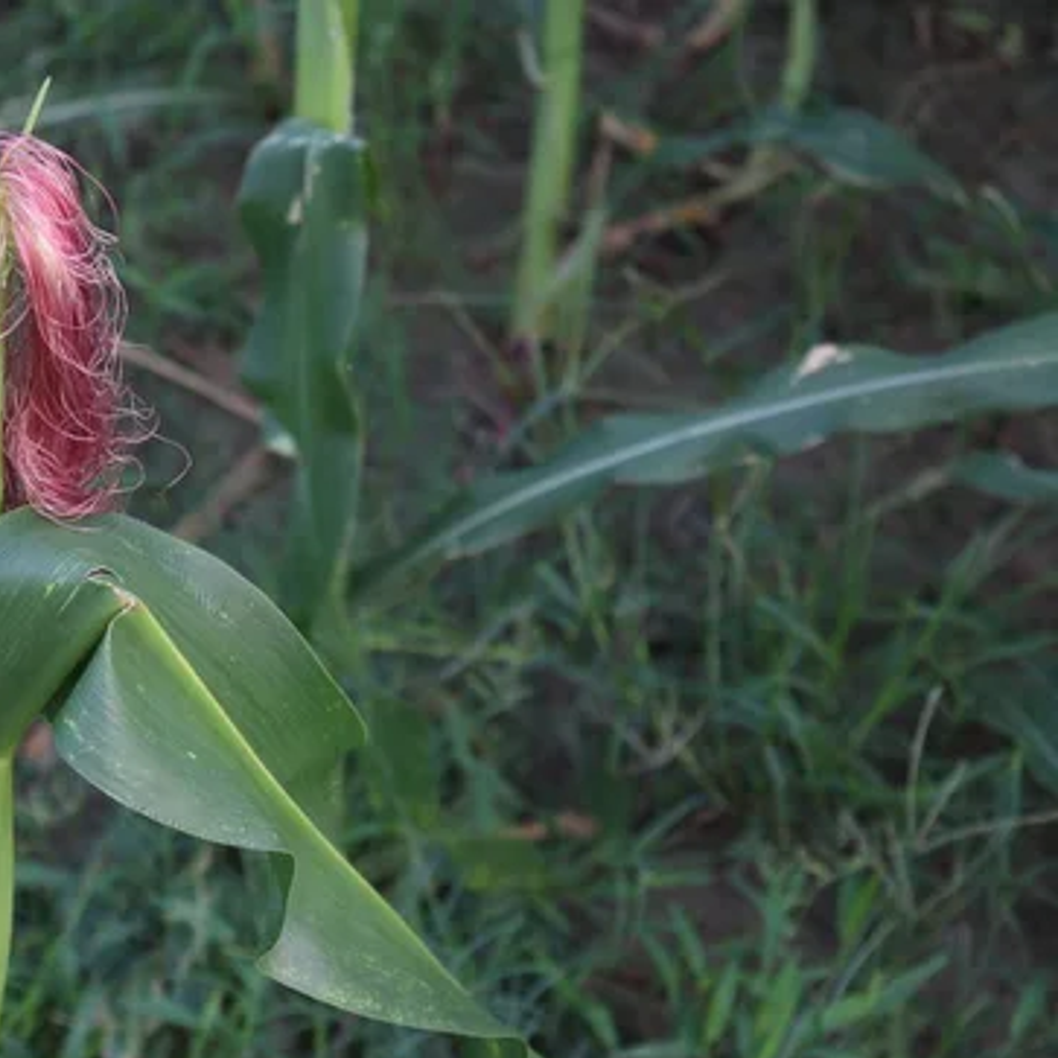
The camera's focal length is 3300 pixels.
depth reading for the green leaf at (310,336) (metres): 1.2
